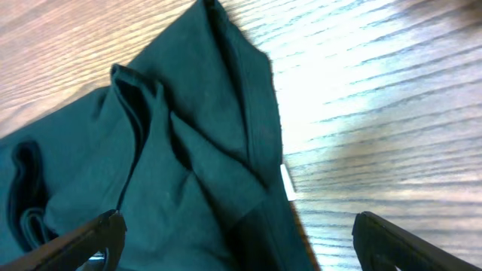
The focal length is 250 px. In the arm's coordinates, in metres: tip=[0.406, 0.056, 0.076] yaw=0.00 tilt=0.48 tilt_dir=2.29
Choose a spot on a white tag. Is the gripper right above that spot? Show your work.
White tag: pixel (285, 176)
Where the gripper would land: (277, 175)
Gap right in the picture ≈ 0.005 m
Gap up in the picture ≈ -0.001 m
Picture right, in the arm's axes = (cos(yaw), sin(yaw)) = (cos(0.00), sin(0.00)) = (1.000, 0.000)
Picture up, in the arm's axes = (-sin(yaw), cos(yaw)) = (0.000, 1.000)
Move = gap right × picture right + gap up × picture up = 0.005 × (1.000, 0.000) + (-0.001) × (0.000, 1.000) = (0.005, -0.001) m
Target = tip + move = (0.406, 0.056) + (0.005, -0.001) = (0.411, 0.055) m
Distance to move = √(0.005² + (-0.001)²) = 0.005 m
Lined up (within 0.02 m)? 0.005 < 0.02, so yes
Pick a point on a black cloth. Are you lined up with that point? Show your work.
Black cloth: pixel (168, 128)
Where the gripper would land: (277, 175)
Gap right in the picture ≈ -0.084 m
Gap up in the picture ≈ 0.032 m
Picture right, in the arm's axes = (cos(yaw), sin(yaw)) = (cos(0.00), sin(0.00)) = (1.000, 0.000)
Picture up, in the arm's axes = (-sin(yaw), cos(yaw)) = (0.000, 1.000)
Move = gap right × picture right + gap up × picture up = -0.084 × (1.000, 0.000) + 0.032 × (0.000, 1.000) = (-0.084, 0.032) m
Target = tip + move = (0.406, 0.056) + (-0.084, 0.032) = (0.322, 0.088) m
Distance to move = √((-0.084)² + 0.032²) = 0.090 m
Lined up (within 0.02 m)? 0.090 ≥ 0.02, so no
